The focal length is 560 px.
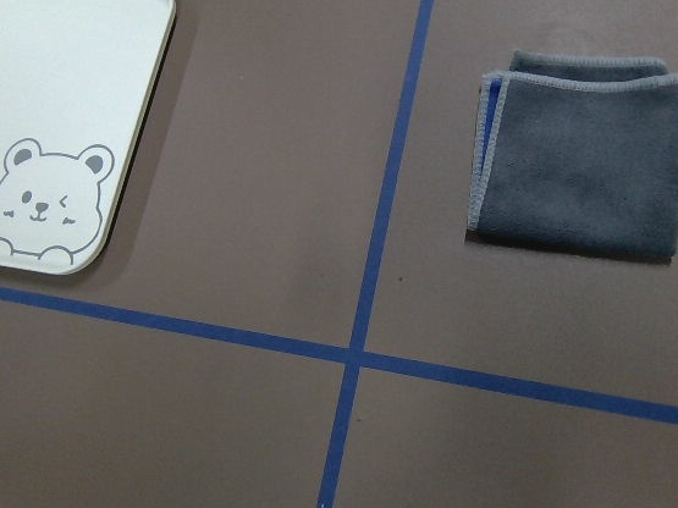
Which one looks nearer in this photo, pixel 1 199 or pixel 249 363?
pixel 249 363

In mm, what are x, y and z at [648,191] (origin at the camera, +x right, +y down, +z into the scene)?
(193, -39, 348)

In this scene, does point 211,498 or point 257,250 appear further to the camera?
point 257,250

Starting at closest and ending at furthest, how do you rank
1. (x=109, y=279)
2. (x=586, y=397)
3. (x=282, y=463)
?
1. (x=586, y=397)
2. (x=282, y=463)
3. (x=109, y=279)

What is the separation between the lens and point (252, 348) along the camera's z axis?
38.7cm

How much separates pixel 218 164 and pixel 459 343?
0.738ft

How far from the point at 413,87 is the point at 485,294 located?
0.539 feet

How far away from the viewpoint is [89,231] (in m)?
0.441

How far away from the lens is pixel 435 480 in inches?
13.29

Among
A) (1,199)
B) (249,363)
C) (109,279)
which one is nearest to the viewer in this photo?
(249,363)

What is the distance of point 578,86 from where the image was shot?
0.378m

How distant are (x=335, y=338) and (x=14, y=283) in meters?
0.261

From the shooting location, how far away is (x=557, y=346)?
13.54 inches

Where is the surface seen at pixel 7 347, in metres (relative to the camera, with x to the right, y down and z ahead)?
(-0.249, 0.070, 0.430)

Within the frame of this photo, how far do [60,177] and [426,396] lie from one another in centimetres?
33.7

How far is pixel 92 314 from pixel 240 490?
17.1 cm

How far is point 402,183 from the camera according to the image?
1.303 feet

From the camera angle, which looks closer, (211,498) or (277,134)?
(211,498)

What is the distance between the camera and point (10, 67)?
51.1 cm

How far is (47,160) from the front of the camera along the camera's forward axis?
47.1cm

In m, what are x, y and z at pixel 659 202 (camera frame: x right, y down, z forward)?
(0.198, -0.032, 0.345)

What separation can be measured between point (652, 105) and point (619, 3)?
93 millimetres

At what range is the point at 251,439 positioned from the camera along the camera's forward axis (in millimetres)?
369
